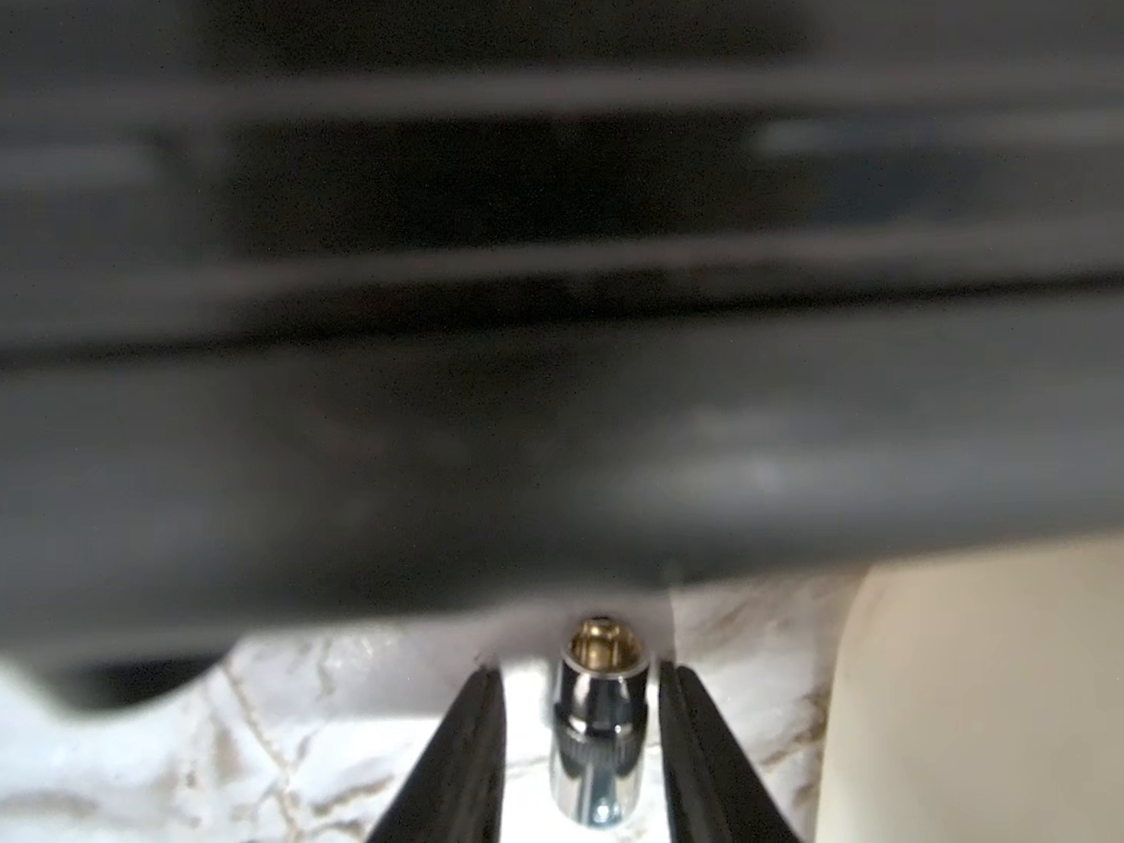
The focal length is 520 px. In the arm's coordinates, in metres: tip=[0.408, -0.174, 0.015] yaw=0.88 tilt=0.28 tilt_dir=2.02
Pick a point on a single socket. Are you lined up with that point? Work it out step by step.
Single socket: pixel (599, 719)
Going straight down, the gripper lands at: (585, 695)
Error right in the picture ≈ 0.001 m
Error up in the picture ≈ 0.003 m
Picture right, in the arm's axes = (cos(yaw), sin(yaw)) = (cos(0.88), sin(0.88)) = (0.637, 0.771)
Picture up, in the arm's axes = (-sin(yaw), cos(yaw)) = (-0.771, 0.637)
Move = error right × picture right + error up × picture up = 0.001 × (0.637, 0.771) + 0.003 × (-0.771, 0.637) = (-0.002, 0.003) m
Target = tip + move = (0.408, -0.174) + (-0.002, 0.003) = (0.406, -0.171) m
Distance to move = √((-0.002)² + 0.003²) = 0.004 m
Lined up (within 0.02 m)? 0.004 < 0.02, so yes
